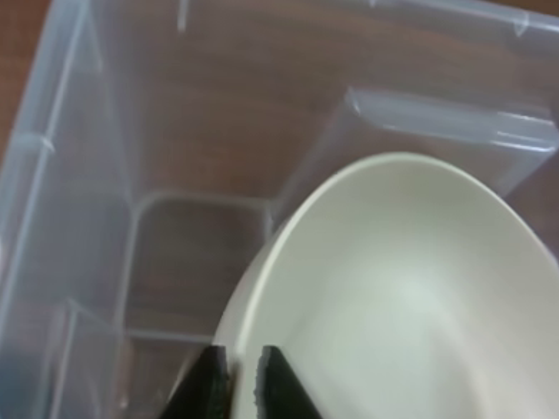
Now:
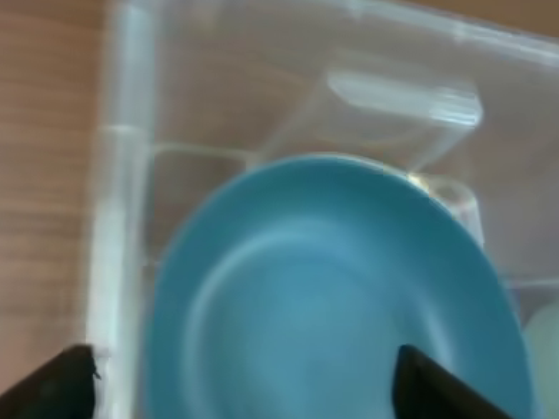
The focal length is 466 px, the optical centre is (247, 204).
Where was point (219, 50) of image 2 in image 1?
[205, 63]
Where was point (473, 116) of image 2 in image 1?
[549, 141]
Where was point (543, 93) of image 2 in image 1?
out of view
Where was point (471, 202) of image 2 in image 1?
[549, 258]
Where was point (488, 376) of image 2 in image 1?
out of view
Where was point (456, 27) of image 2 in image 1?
[519, 16]
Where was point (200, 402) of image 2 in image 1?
out of view
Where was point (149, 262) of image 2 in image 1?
[136, 335]
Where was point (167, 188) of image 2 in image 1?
[164, 243]
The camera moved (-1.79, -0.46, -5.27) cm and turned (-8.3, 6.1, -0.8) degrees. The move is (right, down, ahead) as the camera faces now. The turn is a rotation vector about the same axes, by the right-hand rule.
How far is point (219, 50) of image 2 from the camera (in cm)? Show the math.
Same point in image 1: (205, 63)
Lens distortion: small
Without the rotation = (205, 63) rotated by (8.3, -6.1, 0.8) degrees = (153, -19)
Shift in y = -19 − 50 = -69 px
Pixels from centre = -19 − 204 = -223 px
Depth = (focal length × move down − pixels from centre × move ahead) ÷ shift = (466 × (-0.46) − (-223) × (-5.27)) ÷ (-69) = (-214.36 − 1175.21) ÷ (-69) = -1389.57 ÷ (-69) = 20.1 cm
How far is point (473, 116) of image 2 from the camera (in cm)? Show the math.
Same point in image 1: (549, 141)
Lens distortion: small
Without the rotation = (549, 141) rotated by (8.3, -6.1, 0.8) degrees = (491, 80)
Shift in y = 80 − 116 = -36 px
Pixels from centre = 80 − 204 = -124 px
Depth = (focal length × move down − pixels from centre × move ahead) ÷ shift = (466 × (-0.46) − (-124) × (-5.27)) ÷ (-36) = (-214.36 − 653.48) ÷ (-36) = -867.84 ÷ (-36) = 24.1 cm
